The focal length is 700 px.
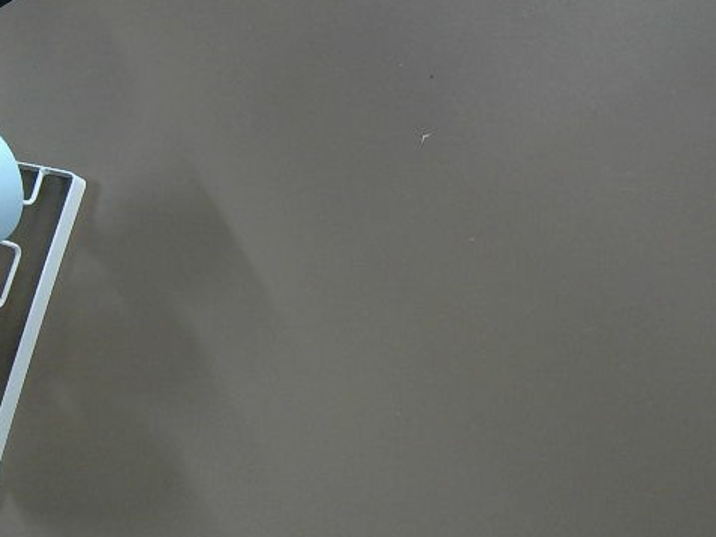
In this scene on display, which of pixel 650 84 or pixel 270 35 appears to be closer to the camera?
pixel 650 84

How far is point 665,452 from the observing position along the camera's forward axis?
1.291ft

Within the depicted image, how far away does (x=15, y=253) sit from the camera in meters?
0.482

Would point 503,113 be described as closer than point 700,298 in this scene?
No

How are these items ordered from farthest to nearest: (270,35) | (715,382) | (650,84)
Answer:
1. (270,35)
2. (650,84)
3. (715,382)

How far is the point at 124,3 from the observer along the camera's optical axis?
1.716 feet

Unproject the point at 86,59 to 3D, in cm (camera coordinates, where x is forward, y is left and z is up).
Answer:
(51.8, 19.7, 15.2)

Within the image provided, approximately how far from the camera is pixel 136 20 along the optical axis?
518mm

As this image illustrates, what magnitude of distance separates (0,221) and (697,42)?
17.21 inches

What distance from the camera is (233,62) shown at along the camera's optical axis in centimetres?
49.7

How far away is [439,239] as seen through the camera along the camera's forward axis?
443 millimetres

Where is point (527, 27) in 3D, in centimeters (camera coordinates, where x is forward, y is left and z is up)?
(46.4, -11.4, 16.3)

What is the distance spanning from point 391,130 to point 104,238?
0.207 metres

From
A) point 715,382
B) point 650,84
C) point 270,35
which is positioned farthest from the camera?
point 270,35

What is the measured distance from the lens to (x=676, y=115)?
43.3 cm

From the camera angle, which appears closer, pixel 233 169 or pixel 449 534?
pixel 449 534

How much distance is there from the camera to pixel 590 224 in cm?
42.8

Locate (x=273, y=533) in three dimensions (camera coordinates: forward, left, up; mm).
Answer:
(423, 50, -157)

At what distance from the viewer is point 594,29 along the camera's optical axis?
1.493 feet

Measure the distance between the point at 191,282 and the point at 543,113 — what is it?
0.838 ft

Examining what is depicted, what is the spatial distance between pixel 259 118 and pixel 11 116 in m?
0.186

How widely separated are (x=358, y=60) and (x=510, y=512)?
0.307m

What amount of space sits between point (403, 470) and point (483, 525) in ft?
0.181
